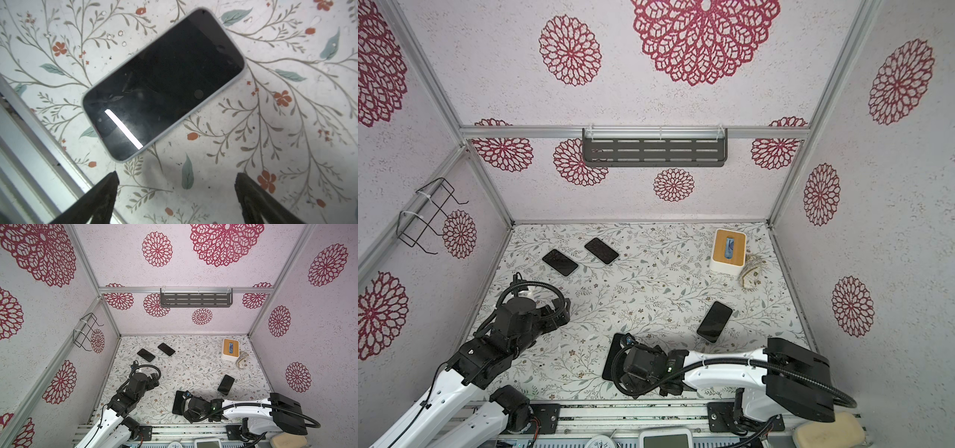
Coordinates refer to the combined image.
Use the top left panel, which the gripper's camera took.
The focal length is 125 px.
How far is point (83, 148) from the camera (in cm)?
12.8
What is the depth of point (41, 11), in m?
0.140
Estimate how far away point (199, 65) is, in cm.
11.8
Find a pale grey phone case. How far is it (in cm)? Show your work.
Location: (162, 85)
Opposite edges: (97, 134), (228, 36)
Apparent span = √((228 - 97)² + (134 - 36)²) = 164 px
True span ≈ 15.2 cm
Depth = focal length × true span / apparent span = 125 × 15.2 / 164 = 11.6 cm
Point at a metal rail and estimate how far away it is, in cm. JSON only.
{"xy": [38, 155], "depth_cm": 12.9}
